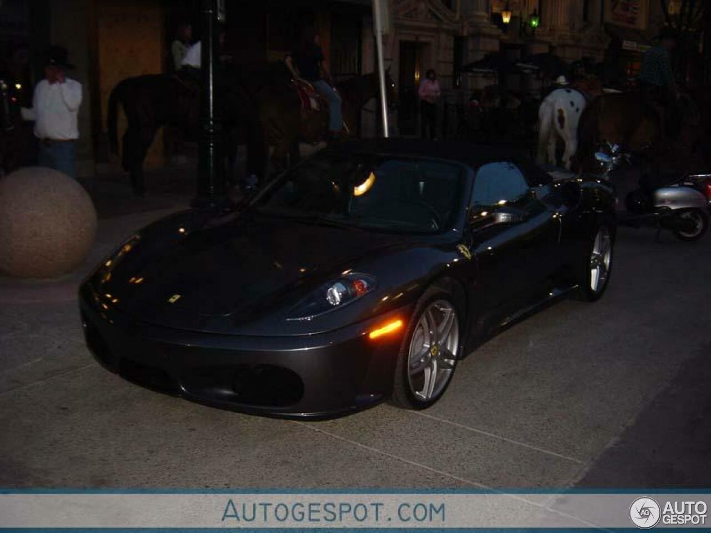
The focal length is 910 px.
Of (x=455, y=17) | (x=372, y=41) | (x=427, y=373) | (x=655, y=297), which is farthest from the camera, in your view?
(x=455, y=17)

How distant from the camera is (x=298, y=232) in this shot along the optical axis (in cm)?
562

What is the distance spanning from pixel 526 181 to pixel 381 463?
3.05 metres

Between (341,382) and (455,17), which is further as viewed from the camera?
(455,17)

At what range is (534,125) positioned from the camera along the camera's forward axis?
2470 cm

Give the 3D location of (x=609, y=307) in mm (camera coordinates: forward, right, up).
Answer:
(7949, 2219, -357)

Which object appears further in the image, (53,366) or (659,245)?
(659,245)

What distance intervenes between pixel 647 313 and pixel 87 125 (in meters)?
10.5

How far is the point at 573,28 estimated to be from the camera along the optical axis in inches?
1428

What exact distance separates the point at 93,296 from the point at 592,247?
4.30 metres

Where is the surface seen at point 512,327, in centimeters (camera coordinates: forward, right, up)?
(701, 121, -47)

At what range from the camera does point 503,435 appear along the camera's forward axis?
502 cm

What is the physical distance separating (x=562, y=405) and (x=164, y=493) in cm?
254

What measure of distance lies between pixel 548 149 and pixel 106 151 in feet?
25.9

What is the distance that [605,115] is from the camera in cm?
1609

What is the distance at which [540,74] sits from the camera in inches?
1194

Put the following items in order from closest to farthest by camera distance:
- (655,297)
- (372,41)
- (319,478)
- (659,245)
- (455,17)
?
1. (319,478)
2. (655,297)
3. (659,245)
4. (372,41)
5. (455,17)

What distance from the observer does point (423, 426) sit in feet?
16.8

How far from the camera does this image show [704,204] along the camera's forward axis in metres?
11.0

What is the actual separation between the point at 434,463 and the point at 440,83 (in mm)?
25301

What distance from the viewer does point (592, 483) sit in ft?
14.6

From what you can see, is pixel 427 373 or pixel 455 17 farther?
pixel 455 17

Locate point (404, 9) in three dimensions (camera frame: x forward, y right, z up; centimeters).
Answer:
(2645, 142, 750)
